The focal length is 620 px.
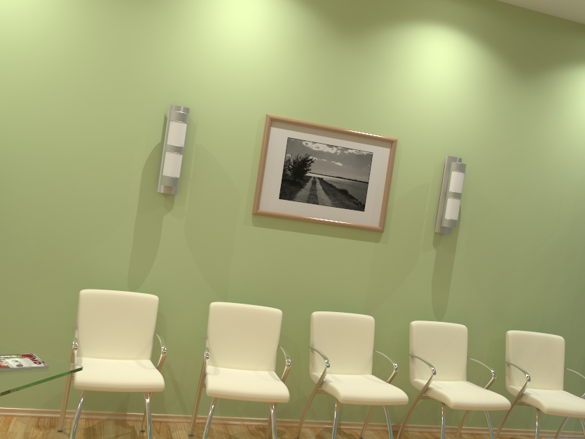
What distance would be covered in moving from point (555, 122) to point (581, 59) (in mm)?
552

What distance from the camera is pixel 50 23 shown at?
389 centimetres

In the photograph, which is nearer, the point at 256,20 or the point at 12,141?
the point at 12,141

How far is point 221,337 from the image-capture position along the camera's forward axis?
4.06 metres

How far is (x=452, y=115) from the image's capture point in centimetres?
468

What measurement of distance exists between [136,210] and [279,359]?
1.45 metres

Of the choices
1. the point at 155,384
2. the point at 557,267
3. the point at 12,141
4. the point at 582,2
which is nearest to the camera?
the point at 155,384

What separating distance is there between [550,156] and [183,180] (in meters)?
2.91

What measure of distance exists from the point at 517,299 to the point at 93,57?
3623 mm

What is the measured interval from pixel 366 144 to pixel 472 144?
87cm

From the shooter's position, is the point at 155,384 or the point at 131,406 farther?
the point at 131,406

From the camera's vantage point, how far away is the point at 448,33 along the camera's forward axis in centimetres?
463

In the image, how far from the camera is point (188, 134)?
4.16 metres

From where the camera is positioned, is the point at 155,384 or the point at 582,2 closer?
the point at 155,384

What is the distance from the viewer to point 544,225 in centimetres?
497

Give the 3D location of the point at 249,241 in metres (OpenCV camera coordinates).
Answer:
(-0.30, 0.15, 4.32)

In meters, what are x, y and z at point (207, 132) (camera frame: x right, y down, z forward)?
(-0.58, -0.59, 4.19)

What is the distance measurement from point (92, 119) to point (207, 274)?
126cm

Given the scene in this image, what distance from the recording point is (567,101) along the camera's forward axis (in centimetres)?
496

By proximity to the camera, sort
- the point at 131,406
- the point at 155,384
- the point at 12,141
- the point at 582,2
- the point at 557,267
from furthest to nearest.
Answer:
the point at 557,267 > the point at 582,2 > the point at 131,406 > the point at 12,141 > the point at 155,384

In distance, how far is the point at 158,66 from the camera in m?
4.08

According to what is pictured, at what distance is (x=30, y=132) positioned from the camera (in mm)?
3894

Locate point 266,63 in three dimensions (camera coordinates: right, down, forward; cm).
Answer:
(-18, -107, 427)
